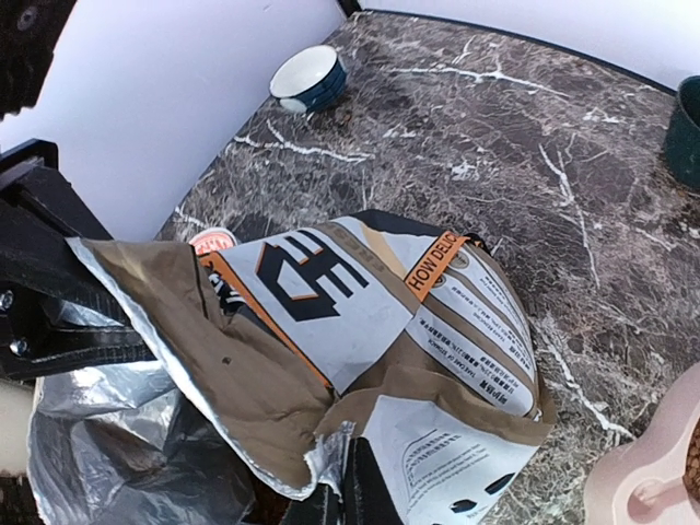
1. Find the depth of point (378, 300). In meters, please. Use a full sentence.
The range from the camera to point (378, 300) is 0.158m.
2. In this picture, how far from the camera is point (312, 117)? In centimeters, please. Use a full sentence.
The camera sees point (312, 117) at a depth of 53.9cm.
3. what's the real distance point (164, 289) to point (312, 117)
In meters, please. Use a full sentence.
As the crow flies, point (164, 289) to point (312, 117) is 0.504m.
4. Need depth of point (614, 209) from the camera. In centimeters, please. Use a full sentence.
From where the picture was taken, point (614, 209) is about 29.8cm away.
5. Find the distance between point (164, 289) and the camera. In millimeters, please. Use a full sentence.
The z-distance from the camera to point (164, 289) is 89mm.
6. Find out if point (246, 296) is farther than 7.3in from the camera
No.
